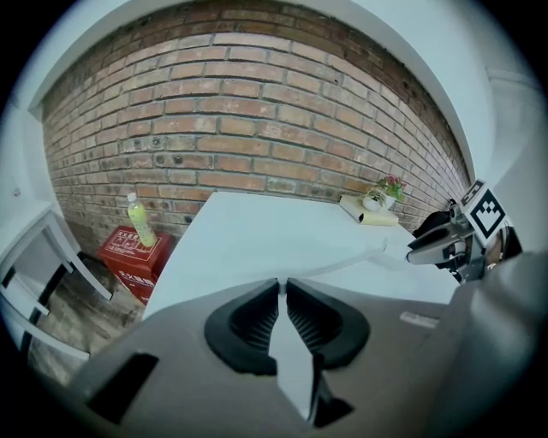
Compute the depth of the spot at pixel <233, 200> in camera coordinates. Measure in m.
0.387 m
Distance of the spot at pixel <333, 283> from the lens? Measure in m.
0.197 m
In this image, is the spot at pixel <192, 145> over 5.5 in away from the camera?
yes
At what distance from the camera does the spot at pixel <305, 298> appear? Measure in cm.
8.0 cm
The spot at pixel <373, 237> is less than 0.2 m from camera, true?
no
